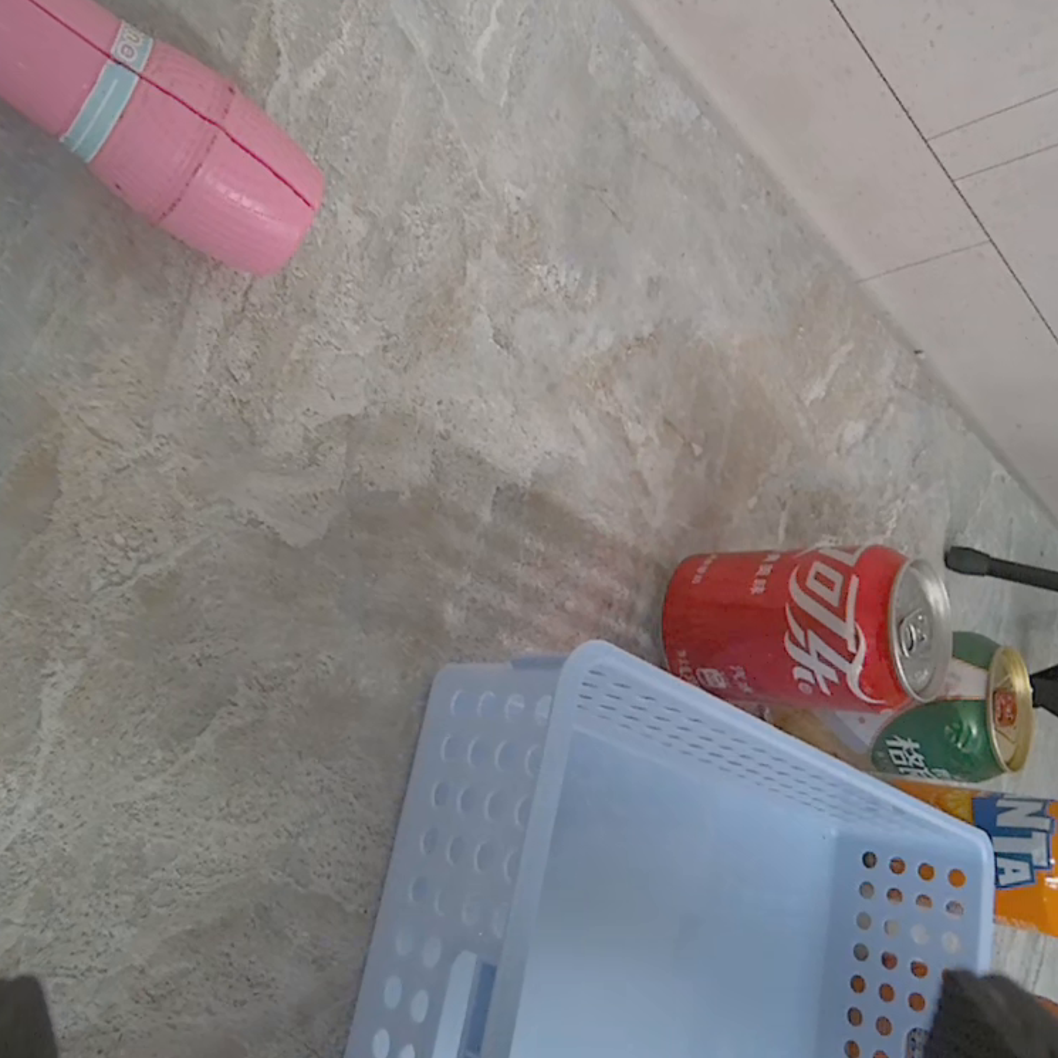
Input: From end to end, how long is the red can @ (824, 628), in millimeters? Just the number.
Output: 117
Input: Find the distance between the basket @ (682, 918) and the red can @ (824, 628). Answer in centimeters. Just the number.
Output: 14.7
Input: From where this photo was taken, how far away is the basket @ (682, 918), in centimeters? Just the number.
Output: 42.7
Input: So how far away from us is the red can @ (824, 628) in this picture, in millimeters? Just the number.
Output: 374
